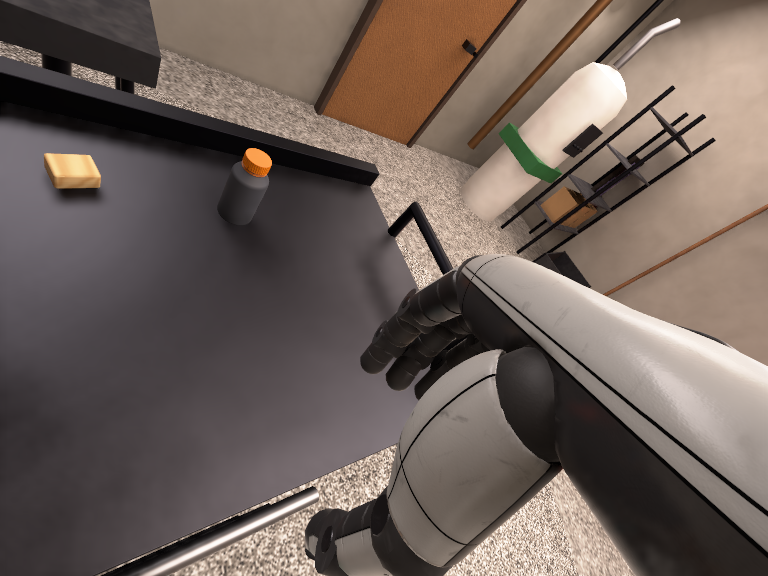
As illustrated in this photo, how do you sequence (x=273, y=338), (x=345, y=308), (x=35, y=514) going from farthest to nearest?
1. (x=345, y=308)
2. (x=273, y=338)
3. (x=35, y=514)

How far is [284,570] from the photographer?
3.957ft

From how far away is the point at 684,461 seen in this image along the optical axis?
62 mm

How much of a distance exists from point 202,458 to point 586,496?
1.575 feet

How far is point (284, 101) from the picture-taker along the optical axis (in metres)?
2.84

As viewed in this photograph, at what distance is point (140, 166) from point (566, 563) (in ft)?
8.57

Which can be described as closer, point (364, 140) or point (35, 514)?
point (35, 514)

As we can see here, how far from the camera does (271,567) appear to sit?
1.19 m

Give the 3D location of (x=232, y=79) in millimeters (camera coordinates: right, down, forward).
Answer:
(-1114, -1533, 2591)

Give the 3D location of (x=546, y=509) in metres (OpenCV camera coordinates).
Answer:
(0.959, 1.307, 2.079)

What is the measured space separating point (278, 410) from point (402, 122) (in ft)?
11.52

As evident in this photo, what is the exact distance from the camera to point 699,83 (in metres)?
3.42

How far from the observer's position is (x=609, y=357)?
0.266 feet

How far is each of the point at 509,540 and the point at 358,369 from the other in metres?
1.77

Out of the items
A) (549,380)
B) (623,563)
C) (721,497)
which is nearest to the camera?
(721,497)

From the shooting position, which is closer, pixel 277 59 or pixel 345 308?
pixel 345 308

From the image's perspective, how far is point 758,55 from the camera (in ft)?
10.26

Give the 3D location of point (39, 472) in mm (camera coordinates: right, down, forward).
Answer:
(-346, 185, 354)

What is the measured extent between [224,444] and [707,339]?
51.0 cm

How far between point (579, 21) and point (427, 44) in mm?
1372

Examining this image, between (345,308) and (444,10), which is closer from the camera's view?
(345,308)

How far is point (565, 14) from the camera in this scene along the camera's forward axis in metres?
3.23

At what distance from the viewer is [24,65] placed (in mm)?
532
